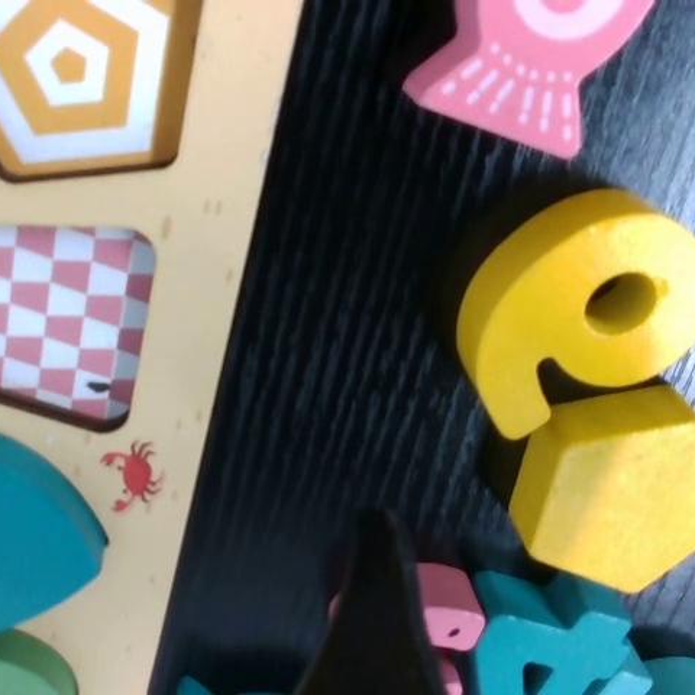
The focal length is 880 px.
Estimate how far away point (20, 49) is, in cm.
11.4
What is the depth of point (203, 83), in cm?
11.5
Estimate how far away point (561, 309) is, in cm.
12.4
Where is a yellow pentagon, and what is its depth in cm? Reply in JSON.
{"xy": [621, 491], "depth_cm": 13.9}
